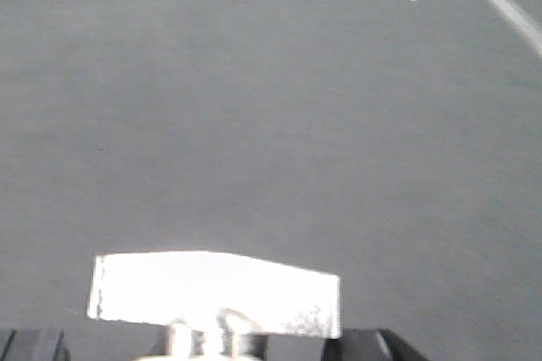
From the lens, the flat handles is about 4.4 inches away.
Taking its longest dimension, the flat handles measures about 1.9 inches.
